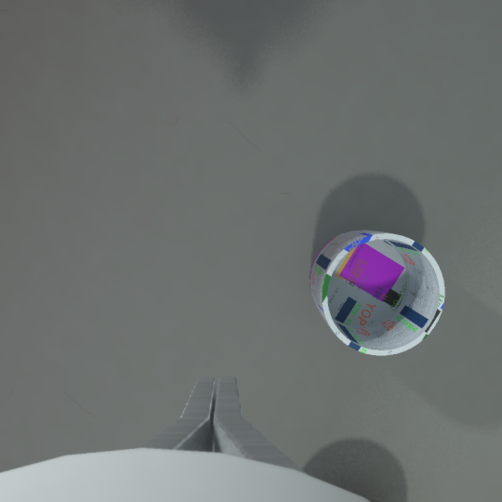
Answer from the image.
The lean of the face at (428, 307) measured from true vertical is 0°.
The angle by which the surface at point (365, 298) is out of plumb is 90°.
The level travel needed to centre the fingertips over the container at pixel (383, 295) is 3 inches.
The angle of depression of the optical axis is 84°.
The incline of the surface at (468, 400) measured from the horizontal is 0°.
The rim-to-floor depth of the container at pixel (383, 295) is 2 inches.
